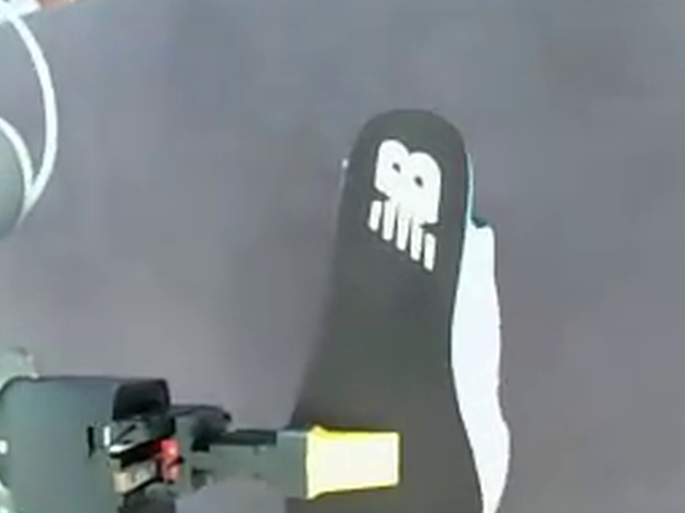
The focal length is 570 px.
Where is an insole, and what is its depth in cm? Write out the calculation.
Position in the image: (390, 404)
Edges: (302, 390), (455, 390)
Size in the image = 455 - 302 = 153 px
Real size ≈ 6.6 cm
Distance = focal length · real size / size in the image = 570 · 6.6 / 153 = 24.6 cm
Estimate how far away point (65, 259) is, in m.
0.570
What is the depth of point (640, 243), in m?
0.447
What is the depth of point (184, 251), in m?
0.538
